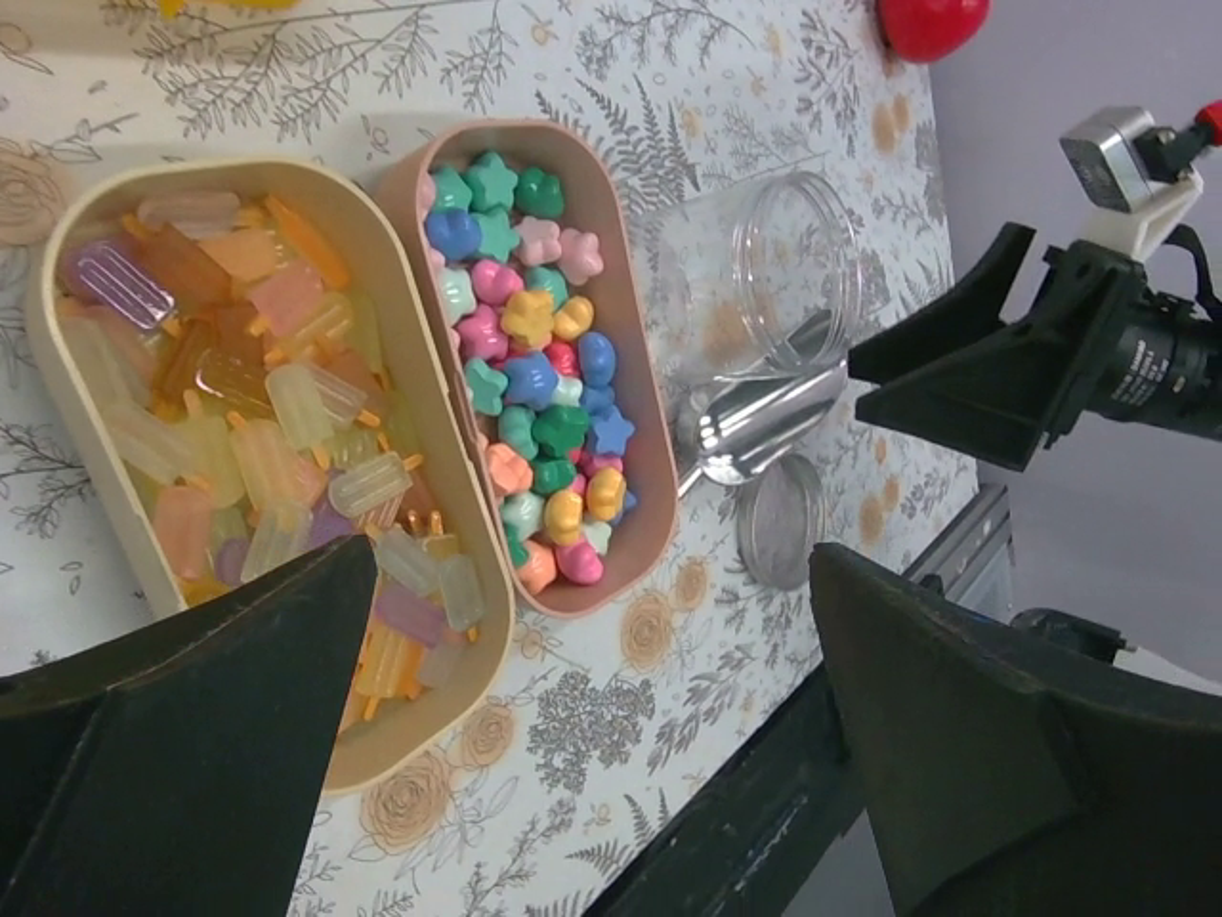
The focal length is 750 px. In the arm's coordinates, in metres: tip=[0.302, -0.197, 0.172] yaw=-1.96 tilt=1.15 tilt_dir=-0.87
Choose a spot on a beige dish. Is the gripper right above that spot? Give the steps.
Beige dish: pixel (371, 749)
Where the gripper would land: (273, 535)
Offset right in the picture ≈ 0.021 m
Offset up in the picture ≈ -0.069 m
Picture right, in the arm's axes = (cos(yaw), sin(yaw)) = (cos(-1.96), sin(-1.96)) = (-0.379, -0.925)
Picture up, in the arm's axes = (-sin(yaw), cos(yaw)) = (0.925, -0.379)
Move = offset right * picture right + offset up * picture up = 0.021 * (-0.379, -0.925) + (-0.069) * (0.925, -0.379) = (-0.072, 0.007) m
New position = tip + move = (0.302, -0.197) + (-0.072, 0.007) = (0.230, -0.190) m
Distance to move = sqrt((-0.072)^2 + 0.007^2) = 0.072 m
Lined up (within 0.02 m)? 0.072 >= 0.02, so no
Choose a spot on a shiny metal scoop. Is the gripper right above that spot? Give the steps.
Shiny metal scoop: pixel (753, 421)
Where the gripper would land: (273, 535)
Offset right in the picture ≈ 0.279 m
Offset up in the picture ≈ 0.064 m
Picture right, in the arm's axes = (cos(yaw), sin(yaw)) = (cos(-1.96), sin(-1.96)) = (-0.379, -0.925)
Picture up, in the arm's axes = (-sin(yaw), cos(yaw)) = (0.925, -0.379)
Move = offset right * picture right + offset up * picture up = 0.279 * (-0.379, -0.925) + 0.064 * (0.925, -0.379) = (-0.047, -0.282) m
New position = tip + move = (0.302, -0.197) + (-0.047, -0.282) = (0.255, -0.479) m
Distance to move = sqrt((-0.047)^2 + (-0.282)^2) = 0.286 m
Lined up (within 0.02 m)? 0.286 >= 0.02, so no
